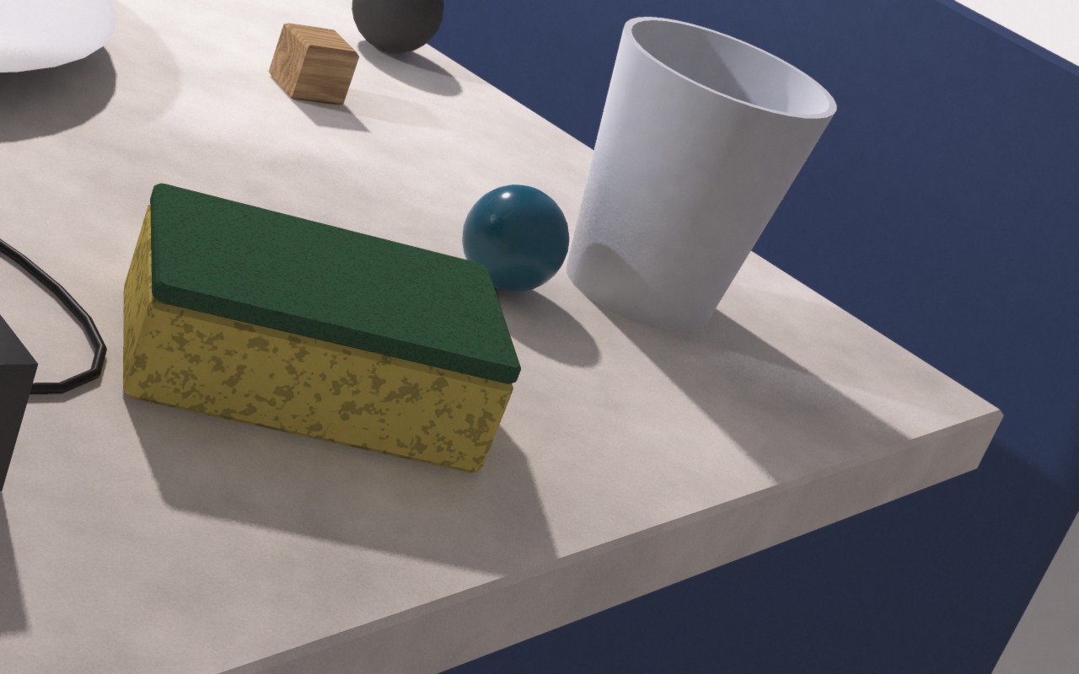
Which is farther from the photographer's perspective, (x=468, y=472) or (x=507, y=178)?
(x=507, y=178)

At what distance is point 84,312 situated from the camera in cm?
64.2

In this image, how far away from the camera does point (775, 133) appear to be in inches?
29.78

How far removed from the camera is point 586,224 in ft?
2.62

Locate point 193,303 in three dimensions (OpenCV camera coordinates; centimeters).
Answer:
(-9.9, -1.0, 60.0)

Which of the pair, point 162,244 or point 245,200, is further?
point 245,200

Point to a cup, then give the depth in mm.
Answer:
[688,169], 762 mm

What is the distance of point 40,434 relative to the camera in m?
0.58

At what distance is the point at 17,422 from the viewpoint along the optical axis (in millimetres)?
538

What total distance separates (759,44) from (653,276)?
27.7 centimetres

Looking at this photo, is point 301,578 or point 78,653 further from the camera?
point 301,578

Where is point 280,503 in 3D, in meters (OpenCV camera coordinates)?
(-0.073, 0.047, 0.590)

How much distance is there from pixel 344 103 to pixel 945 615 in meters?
0.38

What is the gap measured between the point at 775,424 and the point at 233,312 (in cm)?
23.6

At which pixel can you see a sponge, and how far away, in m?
(314, 331), 0.611 m

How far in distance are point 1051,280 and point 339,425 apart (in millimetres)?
437

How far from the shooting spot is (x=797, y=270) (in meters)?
1.03

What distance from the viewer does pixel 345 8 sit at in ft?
3.34

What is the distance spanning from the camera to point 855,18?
99.2 centimetres
